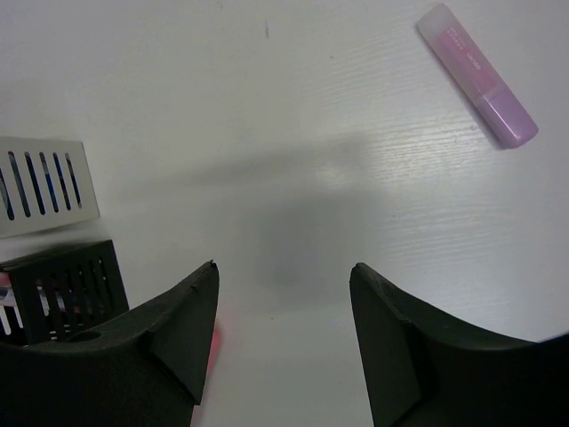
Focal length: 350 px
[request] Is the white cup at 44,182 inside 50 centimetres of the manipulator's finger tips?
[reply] Yes.
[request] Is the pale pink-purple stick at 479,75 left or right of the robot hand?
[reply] right
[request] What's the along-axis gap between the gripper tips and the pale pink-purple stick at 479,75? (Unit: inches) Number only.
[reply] 6.2
